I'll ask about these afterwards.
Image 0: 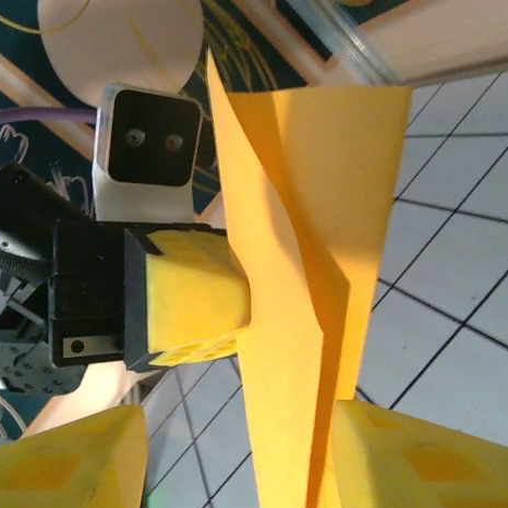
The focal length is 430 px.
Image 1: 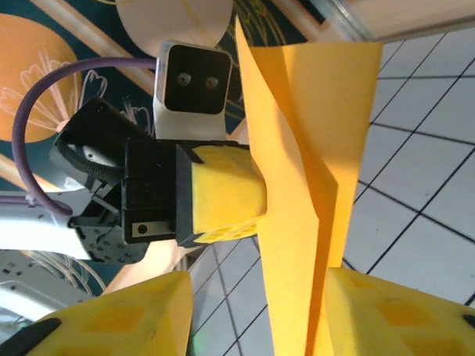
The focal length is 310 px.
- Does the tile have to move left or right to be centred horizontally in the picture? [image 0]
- Left
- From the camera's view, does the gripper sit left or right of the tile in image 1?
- Left
